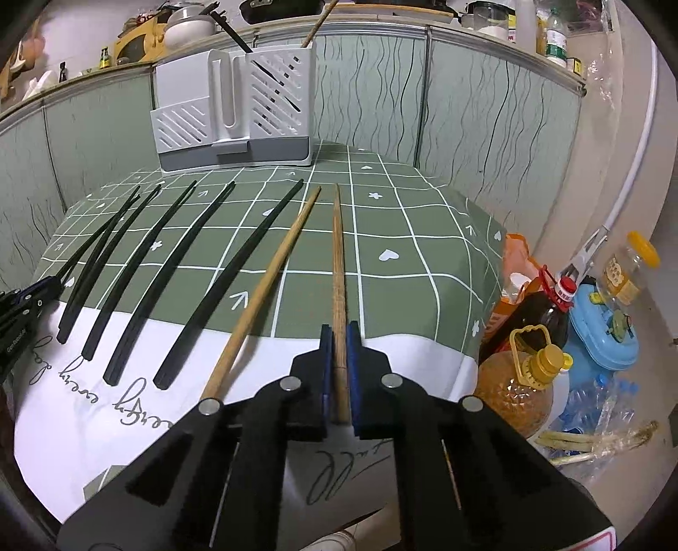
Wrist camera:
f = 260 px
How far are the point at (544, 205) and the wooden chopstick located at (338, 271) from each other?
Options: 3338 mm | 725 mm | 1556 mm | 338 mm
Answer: 725 mm
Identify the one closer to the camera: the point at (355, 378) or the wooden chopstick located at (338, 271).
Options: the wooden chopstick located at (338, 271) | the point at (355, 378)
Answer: the point at (355, 378)
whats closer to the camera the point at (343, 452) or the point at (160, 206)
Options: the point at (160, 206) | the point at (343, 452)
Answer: the point at (343, 452)
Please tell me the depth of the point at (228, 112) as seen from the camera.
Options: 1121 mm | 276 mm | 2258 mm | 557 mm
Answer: 276 mm
